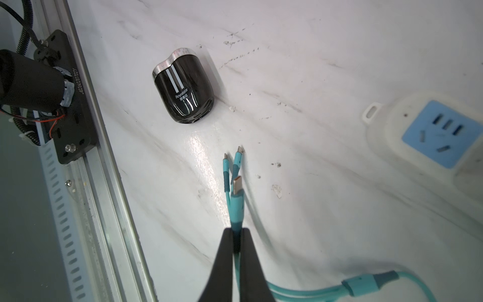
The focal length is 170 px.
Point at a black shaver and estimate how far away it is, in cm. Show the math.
Position in the image: (182, 81)
Edges: (161, 97), (206, 75)
Apparent span = √((206 - 161)² + (97 - 75)²) = 50 px
Real span ≈ 5.3 cm
Depth = focal length × real span / apparent span = 170 × 5.3 / 50 = 18.0 cm
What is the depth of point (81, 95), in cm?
24.1
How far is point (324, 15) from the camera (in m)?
0.169
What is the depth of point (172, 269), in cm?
19.4
